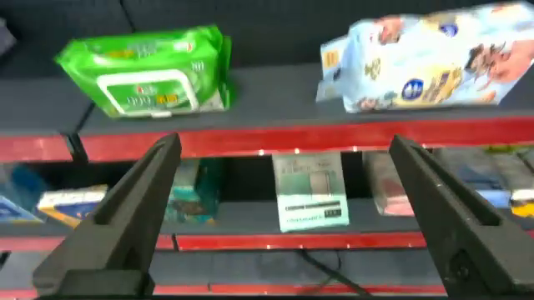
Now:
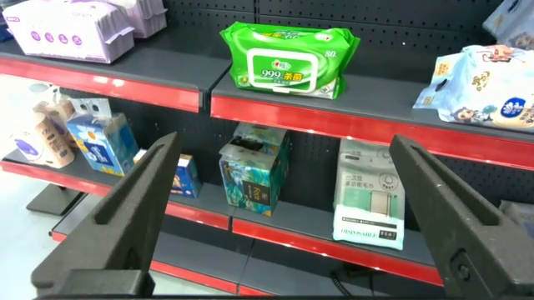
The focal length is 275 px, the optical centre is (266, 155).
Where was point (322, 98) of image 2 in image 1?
[213, 113]
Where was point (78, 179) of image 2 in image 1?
out of view
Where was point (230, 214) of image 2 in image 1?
[172, 232]
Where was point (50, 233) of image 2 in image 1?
out of view
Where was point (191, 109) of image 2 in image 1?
[63, 158]
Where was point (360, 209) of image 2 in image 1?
[301, 195]
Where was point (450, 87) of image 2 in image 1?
[347, 75]
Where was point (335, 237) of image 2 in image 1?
[282, 230]
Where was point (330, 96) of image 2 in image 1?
[221, 108]
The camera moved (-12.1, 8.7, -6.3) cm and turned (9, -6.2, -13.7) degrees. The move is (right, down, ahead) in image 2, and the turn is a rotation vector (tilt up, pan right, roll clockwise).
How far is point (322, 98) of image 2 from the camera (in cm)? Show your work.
Match in image 1: (213, 113)
Lens distortion: small
With the camera's turn undone = (213, 113) rotated by (-9, 6.2, 13.7) degrees = (250, 149)
Disparity in x = 250 - 322 = -72 px
Pixels from centre = 250 - 266 = -16 px
Depth = (focal length * move right - pixels from centre * move ahead) / disparity = (275 * (-12.1) - (-16) * (-6.3)) / (-72) = (-3327.5 - 100.8) / (-72) = -3428.3 / (-72) = 47.6 cm
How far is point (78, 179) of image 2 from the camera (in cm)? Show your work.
Match in image 1: out of view, so can't triangulate
Estimated depth ~ 82.2 cm
